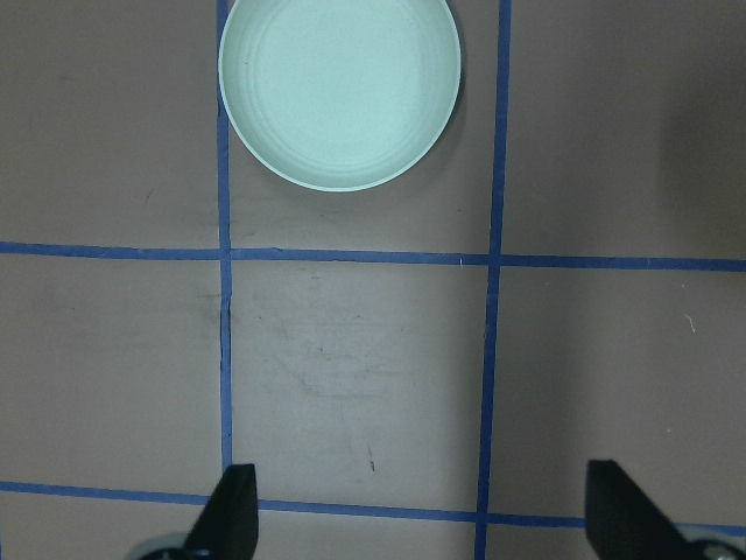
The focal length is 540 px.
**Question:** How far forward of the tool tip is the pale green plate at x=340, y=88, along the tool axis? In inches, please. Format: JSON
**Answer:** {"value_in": 12.8}

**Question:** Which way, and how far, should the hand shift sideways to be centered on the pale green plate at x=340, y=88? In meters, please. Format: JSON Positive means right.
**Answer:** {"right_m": -0.043}

